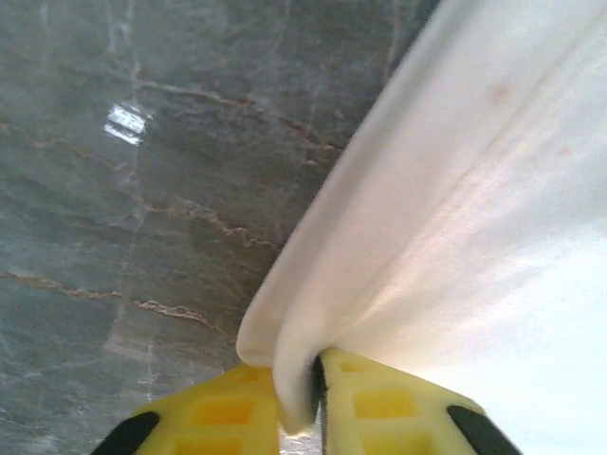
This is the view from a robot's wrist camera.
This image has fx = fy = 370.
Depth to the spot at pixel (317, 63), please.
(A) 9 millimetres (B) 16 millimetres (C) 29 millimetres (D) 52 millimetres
D
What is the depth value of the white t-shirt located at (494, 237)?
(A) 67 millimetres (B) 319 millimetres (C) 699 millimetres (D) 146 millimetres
A
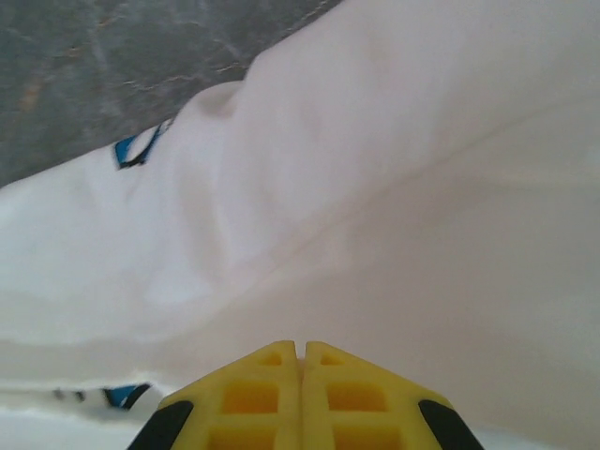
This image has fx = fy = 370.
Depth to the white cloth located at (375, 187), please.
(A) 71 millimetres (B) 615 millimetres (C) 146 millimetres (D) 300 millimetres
C
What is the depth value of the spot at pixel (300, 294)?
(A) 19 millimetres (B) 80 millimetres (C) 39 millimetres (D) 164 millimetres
D
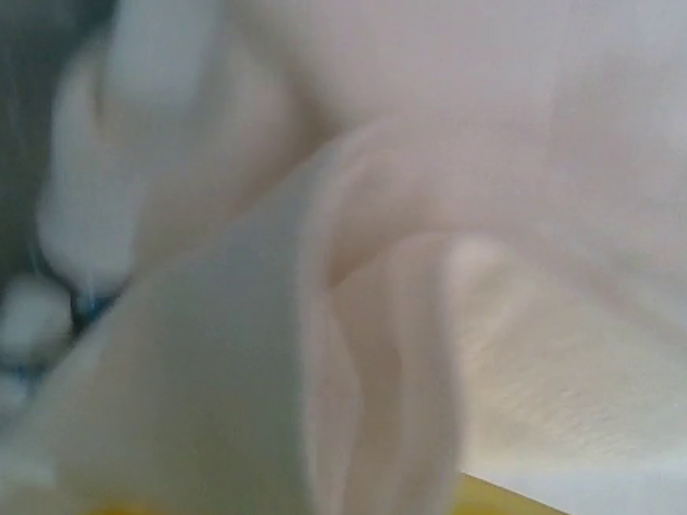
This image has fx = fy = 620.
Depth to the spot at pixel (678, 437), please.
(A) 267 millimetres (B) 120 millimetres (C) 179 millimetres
C
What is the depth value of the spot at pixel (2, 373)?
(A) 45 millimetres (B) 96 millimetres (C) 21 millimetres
B
